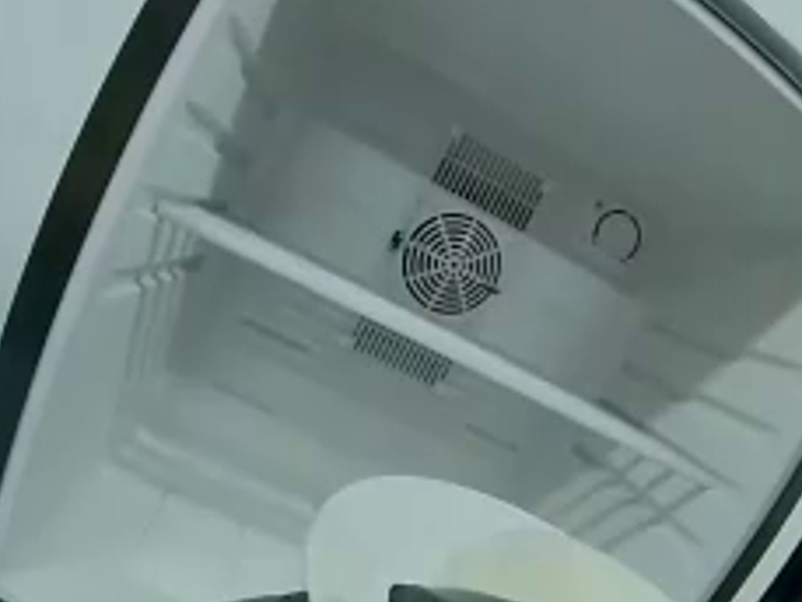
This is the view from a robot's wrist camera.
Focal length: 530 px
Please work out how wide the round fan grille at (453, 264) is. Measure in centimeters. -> 8.2 centimeters
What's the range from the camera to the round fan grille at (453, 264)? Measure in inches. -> 16.2 inches
